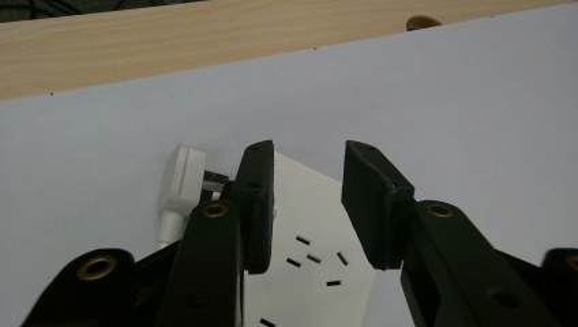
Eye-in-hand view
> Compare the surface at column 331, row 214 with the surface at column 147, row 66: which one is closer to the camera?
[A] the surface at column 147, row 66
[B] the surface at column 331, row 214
[B] the surface at column 331, row 214
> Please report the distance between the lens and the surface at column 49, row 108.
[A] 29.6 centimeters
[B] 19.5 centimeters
[B] 19.5 centimeters
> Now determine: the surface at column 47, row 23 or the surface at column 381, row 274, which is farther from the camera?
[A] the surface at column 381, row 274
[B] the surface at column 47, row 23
[B] the surface at column 47, row 23
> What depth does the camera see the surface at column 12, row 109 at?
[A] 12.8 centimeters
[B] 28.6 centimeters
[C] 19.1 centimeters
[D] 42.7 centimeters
[C] 19.1 centimeters
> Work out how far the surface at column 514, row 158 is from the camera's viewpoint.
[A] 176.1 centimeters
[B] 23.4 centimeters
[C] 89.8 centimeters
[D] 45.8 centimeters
[B] 23.4 centimeters
